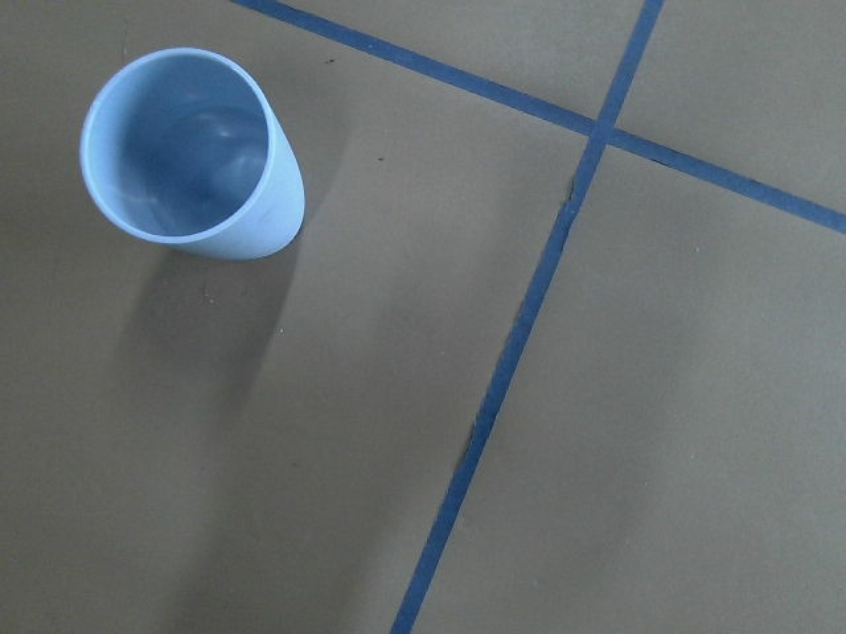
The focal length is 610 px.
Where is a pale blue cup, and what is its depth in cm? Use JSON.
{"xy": [187, 155], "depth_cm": 31.0}
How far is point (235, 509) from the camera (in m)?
0.331
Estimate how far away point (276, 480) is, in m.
0.332
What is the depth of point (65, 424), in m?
0.337
